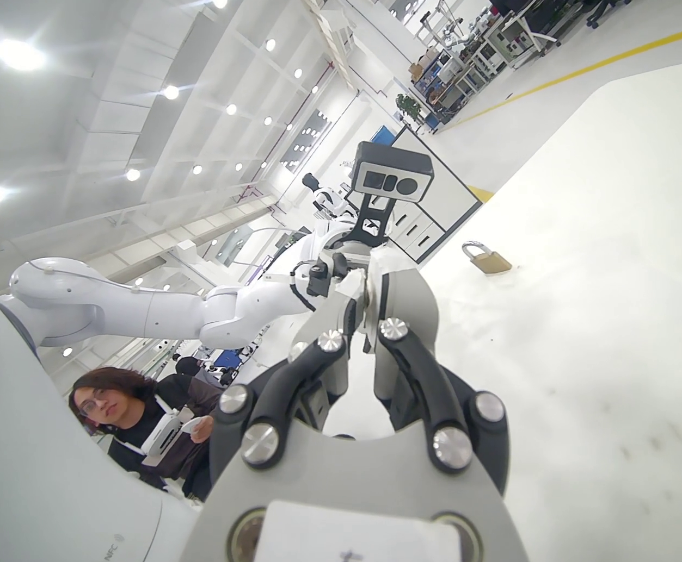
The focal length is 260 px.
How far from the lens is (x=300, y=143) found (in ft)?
20.063

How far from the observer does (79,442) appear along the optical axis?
1.053 ft

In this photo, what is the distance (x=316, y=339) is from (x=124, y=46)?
405.1 cm

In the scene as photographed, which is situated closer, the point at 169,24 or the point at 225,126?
the point at 169,24

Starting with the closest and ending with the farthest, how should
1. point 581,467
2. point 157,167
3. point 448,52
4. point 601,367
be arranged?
point 581,467 → point 601,367 → point 157,167 → point 448,52

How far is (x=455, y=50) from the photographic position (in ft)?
14.595

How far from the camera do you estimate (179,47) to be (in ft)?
9.379

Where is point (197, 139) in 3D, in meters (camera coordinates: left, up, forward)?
(2.441, 2.407, 4.289)

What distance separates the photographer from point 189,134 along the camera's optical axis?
4050 millimetres

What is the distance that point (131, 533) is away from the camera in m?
0.293

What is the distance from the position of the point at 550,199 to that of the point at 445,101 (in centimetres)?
629.1

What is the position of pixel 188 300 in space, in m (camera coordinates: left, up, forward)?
(0.272, -0.035, 0.464)

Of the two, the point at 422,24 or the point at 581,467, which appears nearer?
the point at 581,467

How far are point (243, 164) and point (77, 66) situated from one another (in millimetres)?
3856

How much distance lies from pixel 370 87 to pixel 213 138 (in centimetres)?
370.5

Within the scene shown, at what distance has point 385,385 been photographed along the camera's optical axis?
0.092m

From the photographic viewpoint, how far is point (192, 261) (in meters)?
5.159

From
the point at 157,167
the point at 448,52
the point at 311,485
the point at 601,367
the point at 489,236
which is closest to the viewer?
the point at 311,485

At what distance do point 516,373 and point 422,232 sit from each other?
239.9 centimetres

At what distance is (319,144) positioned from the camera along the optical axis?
6.019 m

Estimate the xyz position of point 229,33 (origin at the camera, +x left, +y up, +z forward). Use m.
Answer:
(1.503, 3.339, 3.219)

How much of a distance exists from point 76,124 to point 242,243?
11.936ft

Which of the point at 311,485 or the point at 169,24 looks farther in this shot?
the point at 169,24
